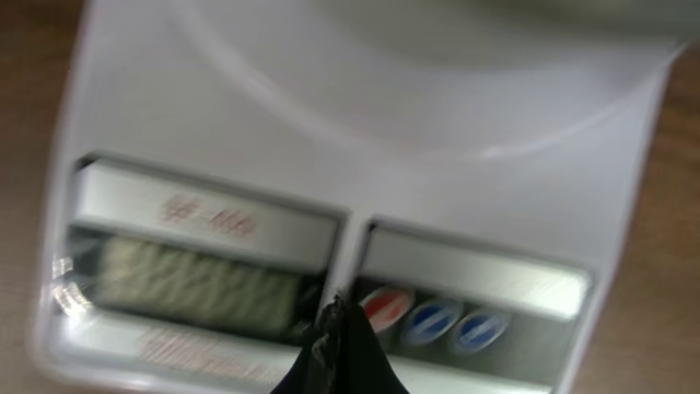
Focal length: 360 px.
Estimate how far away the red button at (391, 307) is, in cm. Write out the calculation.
Real size ≈ 1.1 cm
Opposite edges: (377, 289), (400, 319)
Size in pixels = sqrt((400 - 377)^2 + (319 - 289)^2) = 38 px
Distance = focal length * real size / size in pixels = 360 * 1.1 / 38 = 10.4 cm
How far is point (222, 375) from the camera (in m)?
0.098
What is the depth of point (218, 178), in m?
0.090
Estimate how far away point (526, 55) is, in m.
0.095
